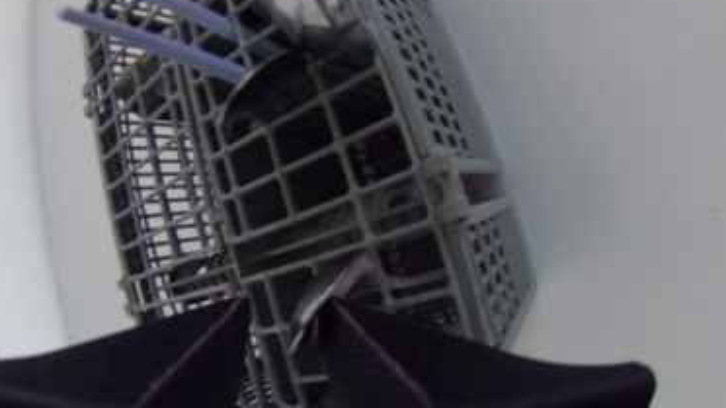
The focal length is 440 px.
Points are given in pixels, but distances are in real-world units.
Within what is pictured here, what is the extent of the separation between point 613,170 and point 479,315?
5.17 inches

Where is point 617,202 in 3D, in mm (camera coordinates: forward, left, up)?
(188, -123, 0)

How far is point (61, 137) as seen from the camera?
43.6 cm

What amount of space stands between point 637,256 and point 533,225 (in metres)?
0.057

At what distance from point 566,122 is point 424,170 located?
127mm

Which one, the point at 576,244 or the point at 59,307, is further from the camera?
the point at 59,307

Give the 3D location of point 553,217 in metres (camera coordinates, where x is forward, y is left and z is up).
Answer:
(0.204, -0.094, -0.007)

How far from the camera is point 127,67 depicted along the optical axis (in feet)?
0.549

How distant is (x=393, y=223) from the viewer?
11.7 cm

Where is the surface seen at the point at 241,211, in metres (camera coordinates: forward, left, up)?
(0.136, 0.038, -0.003)

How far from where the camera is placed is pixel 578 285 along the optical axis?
19.9cm

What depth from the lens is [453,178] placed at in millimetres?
108

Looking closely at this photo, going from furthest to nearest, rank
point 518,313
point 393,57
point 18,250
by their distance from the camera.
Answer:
point 18,250 > point 518,313 > point 393,57

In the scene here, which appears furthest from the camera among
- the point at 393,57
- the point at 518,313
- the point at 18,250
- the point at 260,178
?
the point at 18,250

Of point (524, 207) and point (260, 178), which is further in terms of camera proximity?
point (524, 207)

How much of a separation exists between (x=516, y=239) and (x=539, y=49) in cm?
9.3

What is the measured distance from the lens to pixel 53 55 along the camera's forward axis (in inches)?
17.55

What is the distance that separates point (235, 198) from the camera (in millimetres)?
137

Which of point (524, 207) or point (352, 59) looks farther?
point (524, 207)

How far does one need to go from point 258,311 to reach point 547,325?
0.149 metres

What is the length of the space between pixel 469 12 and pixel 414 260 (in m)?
0.158

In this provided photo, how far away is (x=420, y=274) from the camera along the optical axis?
115 millimetres

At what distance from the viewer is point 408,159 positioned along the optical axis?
0.115 meters
